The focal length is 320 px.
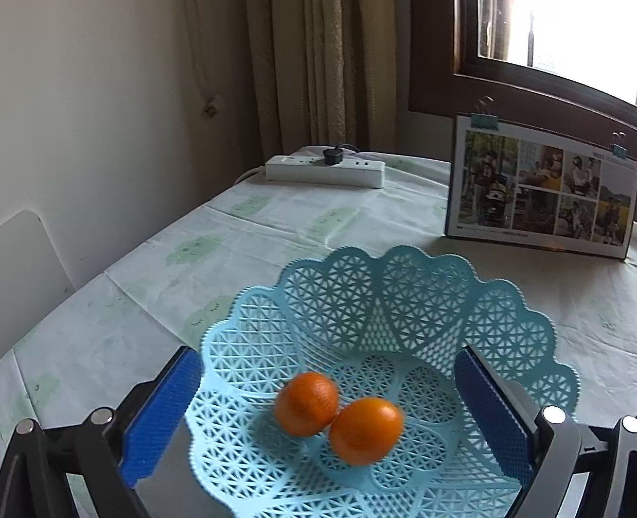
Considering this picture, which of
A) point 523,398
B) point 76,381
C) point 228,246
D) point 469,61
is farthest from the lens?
point 469,61

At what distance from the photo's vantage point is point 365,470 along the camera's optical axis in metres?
0.151

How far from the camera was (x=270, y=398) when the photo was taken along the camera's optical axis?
182 mm

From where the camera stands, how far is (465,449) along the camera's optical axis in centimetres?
15.1

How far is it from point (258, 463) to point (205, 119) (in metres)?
0.745

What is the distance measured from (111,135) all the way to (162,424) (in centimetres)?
63.9

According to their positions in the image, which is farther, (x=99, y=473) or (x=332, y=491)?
(x=332, y=491)

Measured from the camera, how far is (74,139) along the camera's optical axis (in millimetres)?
437

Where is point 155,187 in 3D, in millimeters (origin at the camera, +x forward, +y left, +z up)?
(637, 369, 161)

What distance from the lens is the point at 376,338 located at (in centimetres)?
22.7

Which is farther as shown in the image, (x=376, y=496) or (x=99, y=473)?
(x=376, y=496)

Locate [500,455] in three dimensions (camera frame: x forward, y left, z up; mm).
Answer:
(65, -51, -55)

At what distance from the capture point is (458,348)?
8.01 inches

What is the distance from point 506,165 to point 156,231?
2.294 feet

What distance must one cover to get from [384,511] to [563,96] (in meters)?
0.919

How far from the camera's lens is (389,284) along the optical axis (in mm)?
233

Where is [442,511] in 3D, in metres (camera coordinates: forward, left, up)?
(0.116, -0.064, -0.131)

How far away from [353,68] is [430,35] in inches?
8.73

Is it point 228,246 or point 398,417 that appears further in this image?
point 228,246

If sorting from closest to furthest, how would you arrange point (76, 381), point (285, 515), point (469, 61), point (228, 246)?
point (285, 515), point (76, 381), point (228, 246), point (469, 61)

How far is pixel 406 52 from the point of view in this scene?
2.163 feet

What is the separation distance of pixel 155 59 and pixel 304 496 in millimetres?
754

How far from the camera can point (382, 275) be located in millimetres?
233
